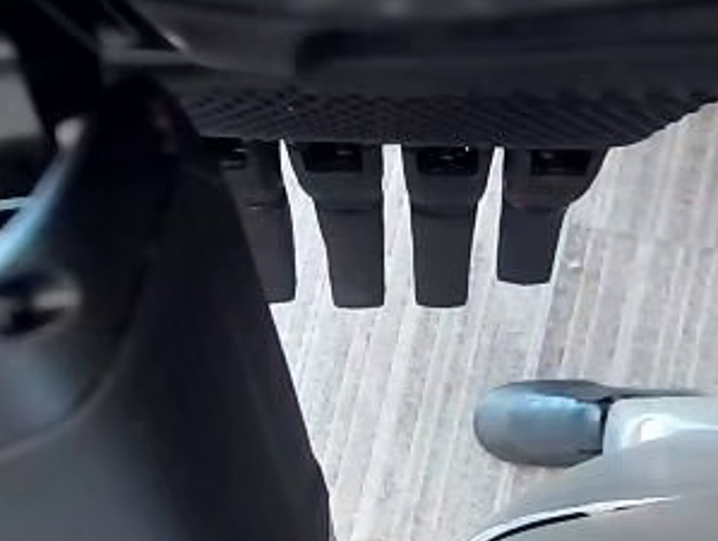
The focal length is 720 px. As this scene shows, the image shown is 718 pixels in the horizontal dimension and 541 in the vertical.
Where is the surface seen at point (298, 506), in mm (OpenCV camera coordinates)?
(-6, 26, 81)

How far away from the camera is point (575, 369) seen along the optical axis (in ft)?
1.795

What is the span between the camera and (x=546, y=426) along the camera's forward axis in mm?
510

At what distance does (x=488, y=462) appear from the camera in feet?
1.824

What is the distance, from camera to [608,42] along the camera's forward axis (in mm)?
59

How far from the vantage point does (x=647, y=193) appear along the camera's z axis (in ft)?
1.771

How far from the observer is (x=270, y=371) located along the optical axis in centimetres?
7.8

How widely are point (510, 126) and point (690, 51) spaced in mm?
25

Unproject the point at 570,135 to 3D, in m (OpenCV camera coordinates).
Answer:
(0.026, -0.017, 0.086)

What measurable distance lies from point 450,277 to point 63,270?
0.126 meters

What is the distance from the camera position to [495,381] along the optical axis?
0.557 meters

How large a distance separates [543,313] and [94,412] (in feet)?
1.716

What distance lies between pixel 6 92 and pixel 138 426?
0.088 feet

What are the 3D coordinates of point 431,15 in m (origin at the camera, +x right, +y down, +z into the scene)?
(0.006, -0.020, 0.055)

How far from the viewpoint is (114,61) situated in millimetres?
63

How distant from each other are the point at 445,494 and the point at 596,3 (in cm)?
54.6

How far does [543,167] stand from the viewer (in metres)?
0.128

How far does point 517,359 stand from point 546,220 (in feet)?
1.394
